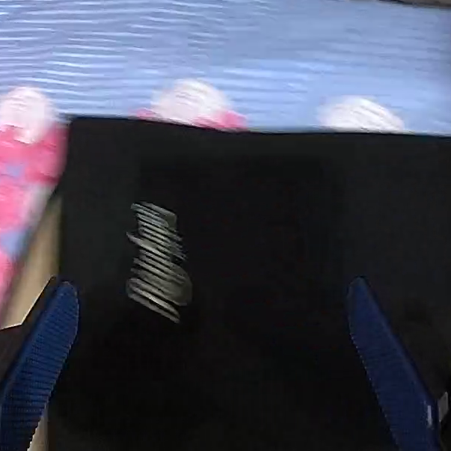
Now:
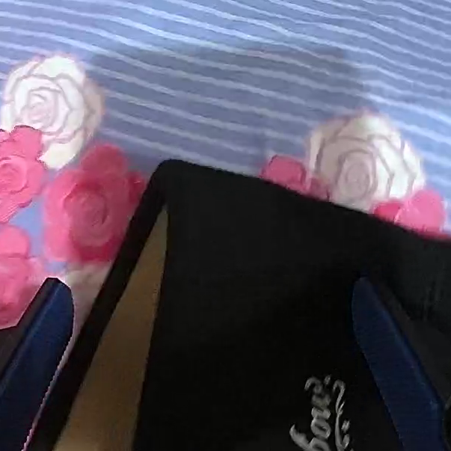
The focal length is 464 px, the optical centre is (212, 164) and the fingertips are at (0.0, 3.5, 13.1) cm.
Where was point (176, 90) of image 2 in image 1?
[92, 92]
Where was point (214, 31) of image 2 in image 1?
[111, 57]
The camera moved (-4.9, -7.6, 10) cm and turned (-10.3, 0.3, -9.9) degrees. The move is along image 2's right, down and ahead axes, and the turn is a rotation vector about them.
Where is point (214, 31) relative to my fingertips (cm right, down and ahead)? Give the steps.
Match in image 1: (111, 57)
Lens distortion: small
Corrected for the turn = (111, 57) rotated by (10.3, -0.3, 9.9) degrees = (131, -53)
Disparity in y = -53 − 31 = -84 px
Pixels from centre = -53 − 164 = -217 px
Depth = (focal length × move down − pixels from centre × move ahead) / disparity = (464 × (-7.6) − (-217) × 10) / (-84) = (-3526.4 − (-2170)) / (-84) = -1356.4 / (-84) = 16.1 cm
Right of the camera ≈ 0.0 cm
Down from the camera ≈ -4.8 cm
From the fingertips = (right, down, depth) − fingertips = (0.0, -4.8, 16.1) − (0.0, 3.5, 13.1) = (0.0, -8.3, 3.0) cm
Would closing now pinch that exact spot? no
